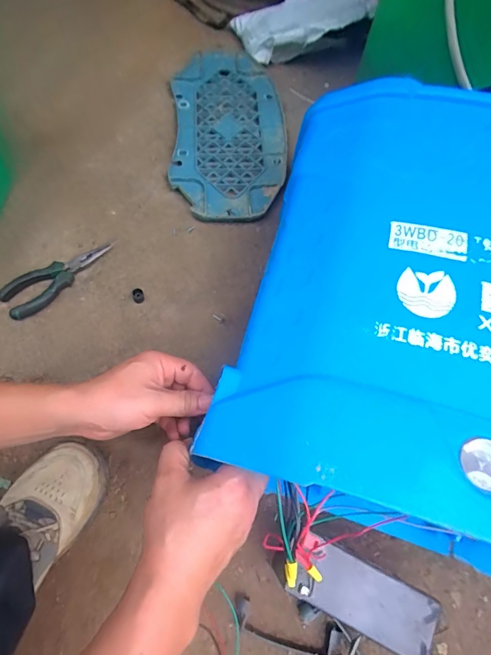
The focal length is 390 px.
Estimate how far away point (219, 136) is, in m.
0.622
